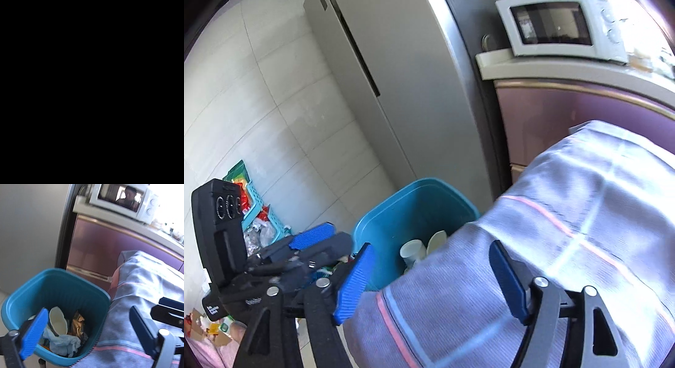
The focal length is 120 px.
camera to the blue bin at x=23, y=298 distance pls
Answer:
23.7 centimeters
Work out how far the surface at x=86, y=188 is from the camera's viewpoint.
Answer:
64.9 centimeters
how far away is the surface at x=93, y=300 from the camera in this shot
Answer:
30.0 centimeters
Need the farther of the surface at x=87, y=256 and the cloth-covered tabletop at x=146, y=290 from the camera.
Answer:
the surface at x=87, y=256
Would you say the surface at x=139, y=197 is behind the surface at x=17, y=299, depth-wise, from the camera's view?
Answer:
yes
